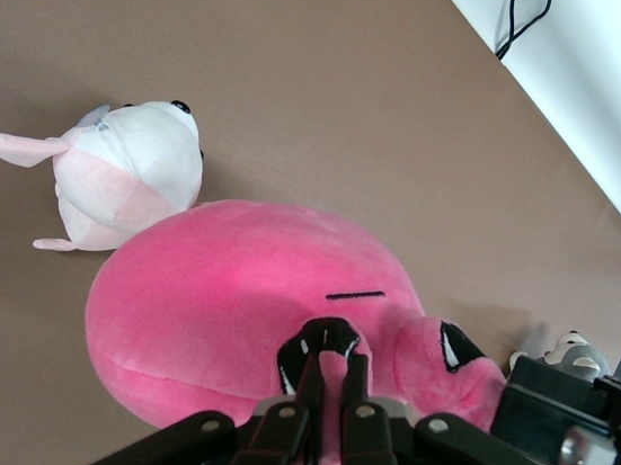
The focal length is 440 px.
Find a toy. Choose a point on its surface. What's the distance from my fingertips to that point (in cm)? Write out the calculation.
Where the fingertips would meet: at (336, 396), depth ≈ 16.4 cm
Toy: at (201, 305), depth ≈ 18.4 cm
Forward = object depth − fingertip depth = 18.4 − 16.4 = 2.0 cm
Right of the fingertips ≈ -5.8 cm
Down from the fingertips ≈ -3.1 cm
Distance = √(forward² + right² + down²) = √(2.0² + (-5.8)² + (-3.1)²) = 6.9 cm
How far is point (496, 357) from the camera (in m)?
0.813
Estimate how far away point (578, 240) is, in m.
0.888
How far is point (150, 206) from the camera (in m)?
0.326
